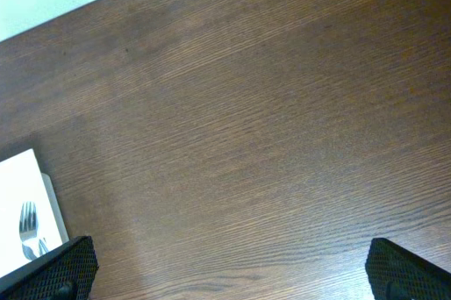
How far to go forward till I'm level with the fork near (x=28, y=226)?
Approximately 0.211 meters.
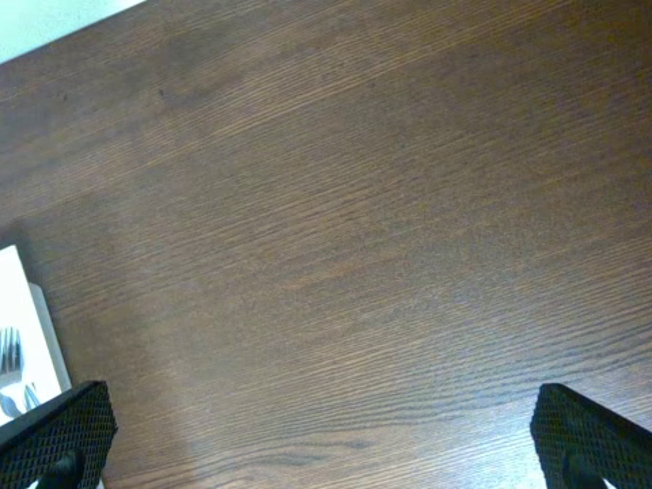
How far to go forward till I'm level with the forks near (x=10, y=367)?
Approximately 0.211 meters.
